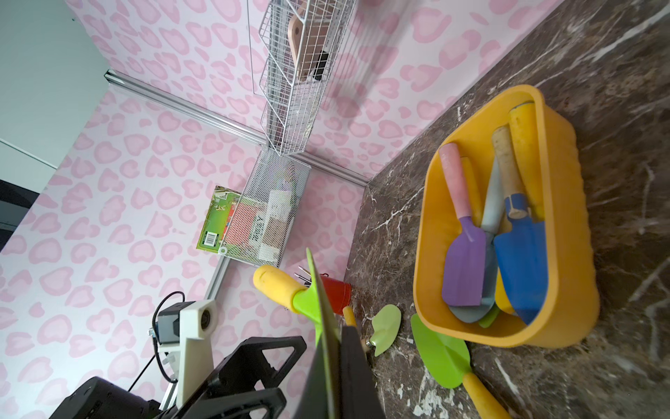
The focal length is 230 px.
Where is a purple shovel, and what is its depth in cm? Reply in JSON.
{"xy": [466, 254], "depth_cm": 28.6}
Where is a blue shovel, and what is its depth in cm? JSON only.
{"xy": [520, 245], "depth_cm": 22.8}
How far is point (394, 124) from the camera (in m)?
0.635
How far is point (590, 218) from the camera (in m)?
0.206
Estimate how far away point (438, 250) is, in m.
0.318
